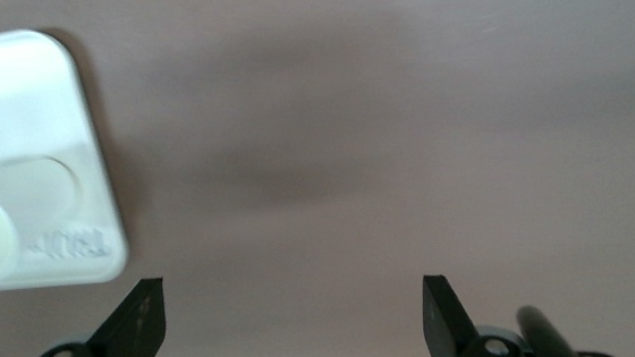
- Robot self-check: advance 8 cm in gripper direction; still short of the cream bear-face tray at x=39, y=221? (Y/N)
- Y
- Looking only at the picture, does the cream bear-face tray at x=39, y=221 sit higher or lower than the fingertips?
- Higher
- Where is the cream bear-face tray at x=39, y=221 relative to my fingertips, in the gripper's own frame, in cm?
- Left by 20.4 cm, down by 3.4 cm, forward by 16.8 cm
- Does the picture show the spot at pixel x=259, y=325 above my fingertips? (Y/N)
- N
